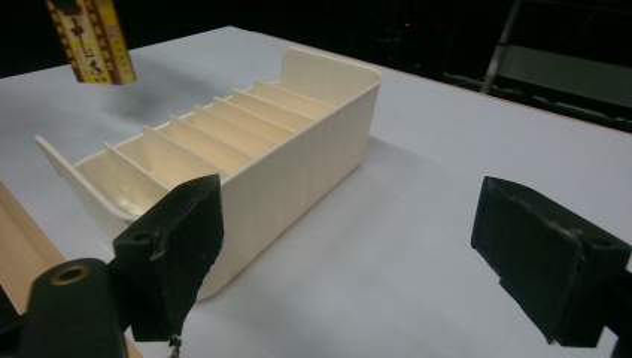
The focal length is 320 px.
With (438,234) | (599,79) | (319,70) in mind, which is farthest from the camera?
(599,79)

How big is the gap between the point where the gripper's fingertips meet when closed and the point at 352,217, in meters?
0.173

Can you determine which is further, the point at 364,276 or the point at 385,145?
the point at 385,145

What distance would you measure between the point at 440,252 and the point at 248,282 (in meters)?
0.150

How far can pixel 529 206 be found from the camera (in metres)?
0.076

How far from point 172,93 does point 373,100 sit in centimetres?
31.2

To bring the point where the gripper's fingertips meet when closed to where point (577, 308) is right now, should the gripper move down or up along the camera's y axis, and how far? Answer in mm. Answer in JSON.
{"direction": "down", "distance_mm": 18}

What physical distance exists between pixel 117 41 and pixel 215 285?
272mm

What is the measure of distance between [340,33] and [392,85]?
156.9 centimetres

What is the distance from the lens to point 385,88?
1.604ft

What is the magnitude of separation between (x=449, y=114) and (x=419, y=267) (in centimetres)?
26.4

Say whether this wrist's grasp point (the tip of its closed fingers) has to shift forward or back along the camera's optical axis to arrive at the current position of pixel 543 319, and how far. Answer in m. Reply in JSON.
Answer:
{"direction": "back", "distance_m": 0.040}

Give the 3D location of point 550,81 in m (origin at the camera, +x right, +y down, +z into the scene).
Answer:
(1.046, -0.437, 1.421)

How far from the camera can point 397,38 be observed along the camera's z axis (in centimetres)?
178.9

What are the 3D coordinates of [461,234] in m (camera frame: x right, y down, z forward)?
(0.123, 0.046, 0.271)

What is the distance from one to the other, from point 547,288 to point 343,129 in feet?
0.641

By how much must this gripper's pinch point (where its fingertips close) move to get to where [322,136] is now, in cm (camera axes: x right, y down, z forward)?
(-0.3, -3.9, 11.7)

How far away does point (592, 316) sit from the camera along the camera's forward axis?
6.6 centimetres

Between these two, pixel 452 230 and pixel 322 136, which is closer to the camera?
pixel 322 136

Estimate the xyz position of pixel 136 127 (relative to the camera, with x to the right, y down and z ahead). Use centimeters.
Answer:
(-21.2, -6.2, 38.2)

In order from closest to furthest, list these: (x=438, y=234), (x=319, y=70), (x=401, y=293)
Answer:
(x=401, y=293) → (x=438, y=234) → (x=319, y=70)

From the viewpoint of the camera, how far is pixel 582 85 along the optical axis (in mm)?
1389

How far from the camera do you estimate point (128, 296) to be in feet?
0.211

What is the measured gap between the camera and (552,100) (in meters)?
1.672

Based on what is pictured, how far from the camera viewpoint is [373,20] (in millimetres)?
1793

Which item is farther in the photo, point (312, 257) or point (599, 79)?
point (599, 79)

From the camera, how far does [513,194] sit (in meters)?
0.081
